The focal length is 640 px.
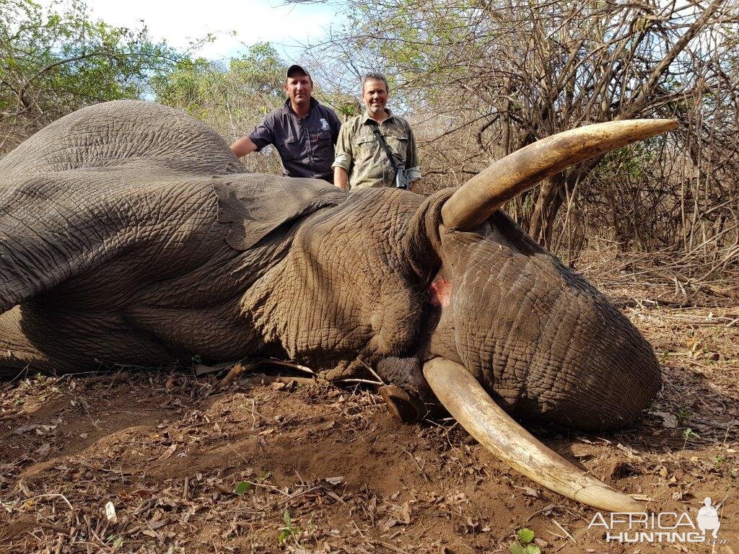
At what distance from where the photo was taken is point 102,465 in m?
2.67

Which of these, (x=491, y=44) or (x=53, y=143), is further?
(x=491, y=44)

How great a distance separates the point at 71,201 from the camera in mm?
3564

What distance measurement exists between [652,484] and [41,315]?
3298 millimetres

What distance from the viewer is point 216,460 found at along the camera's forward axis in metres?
2.73

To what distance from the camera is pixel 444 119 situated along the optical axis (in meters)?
8.14

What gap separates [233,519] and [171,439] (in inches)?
29.4

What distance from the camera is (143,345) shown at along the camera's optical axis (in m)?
3.70

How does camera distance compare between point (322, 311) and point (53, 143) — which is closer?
point (322, 311)

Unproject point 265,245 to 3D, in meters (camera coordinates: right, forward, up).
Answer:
(-0.57, 3.53, 0.17)

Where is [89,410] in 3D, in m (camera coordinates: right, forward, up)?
(-1.43, 3.25, -0.68)

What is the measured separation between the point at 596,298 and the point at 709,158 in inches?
168

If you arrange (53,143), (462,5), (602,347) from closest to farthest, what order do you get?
(602,347) → (53,143) → (462,5)

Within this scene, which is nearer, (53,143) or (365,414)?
(365,414)

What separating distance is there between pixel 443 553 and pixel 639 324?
325 cm

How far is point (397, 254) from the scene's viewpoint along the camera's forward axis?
295 centimetres

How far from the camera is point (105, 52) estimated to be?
11.1 metres

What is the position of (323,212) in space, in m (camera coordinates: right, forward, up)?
(-0.25, 3.46, 0.35)

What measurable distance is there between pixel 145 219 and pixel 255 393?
116cm

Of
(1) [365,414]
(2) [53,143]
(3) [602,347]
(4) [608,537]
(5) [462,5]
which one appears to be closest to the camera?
(4) [608,537]

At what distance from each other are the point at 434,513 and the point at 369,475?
0.34 metres

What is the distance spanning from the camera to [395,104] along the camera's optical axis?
866cm

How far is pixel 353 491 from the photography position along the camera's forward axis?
2.50 meters
